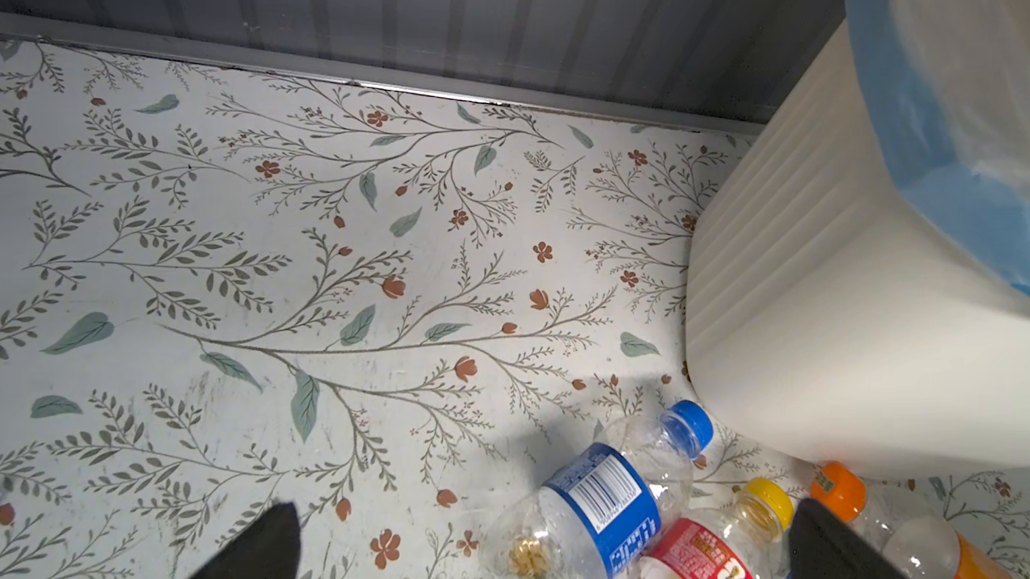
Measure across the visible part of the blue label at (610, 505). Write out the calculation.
Actual size ~ 4.0 cm
Edges: (583, 524), (645, 482)
Apparent size = sqrt((645 - 583)**2 + (524 - 482)**2) = 75 px
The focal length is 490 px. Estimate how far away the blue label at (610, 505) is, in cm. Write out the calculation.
Depth = focal length * actual size / apparent size = 490 * 4.0 / 75 = 26.1 cm
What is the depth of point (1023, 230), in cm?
15.1
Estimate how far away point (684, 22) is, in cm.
45.8
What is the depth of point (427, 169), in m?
0.400
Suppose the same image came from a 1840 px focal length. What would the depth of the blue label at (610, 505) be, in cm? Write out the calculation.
Depth = focal length * actual size / apparent size = 1840 * 4.0 / 75 = 98.1 cm
